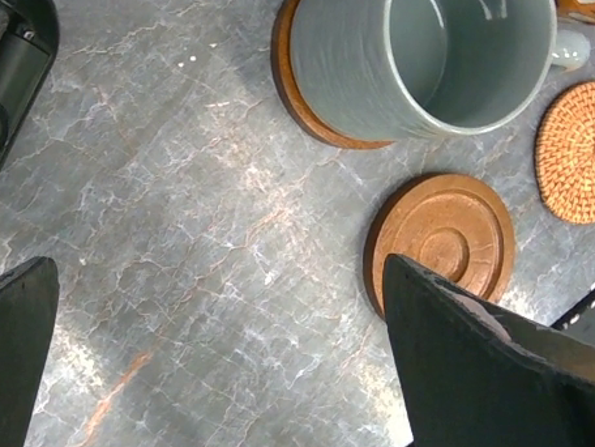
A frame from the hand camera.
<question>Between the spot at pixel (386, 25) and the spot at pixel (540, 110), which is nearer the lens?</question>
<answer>The spot at pixel (386, 25)</answer>
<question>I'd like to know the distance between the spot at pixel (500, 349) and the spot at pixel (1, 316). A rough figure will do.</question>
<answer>Approx. 9 centimetres</answer>
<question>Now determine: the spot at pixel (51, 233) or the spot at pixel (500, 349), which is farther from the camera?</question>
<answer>The spot at pixel (51, 233)</answer>
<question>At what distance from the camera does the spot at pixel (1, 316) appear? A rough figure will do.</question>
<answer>Approx. 10 centimetres</answer>
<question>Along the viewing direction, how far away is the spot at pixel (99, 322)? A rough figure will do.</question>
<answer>Approx. 30 centimetres</answer>
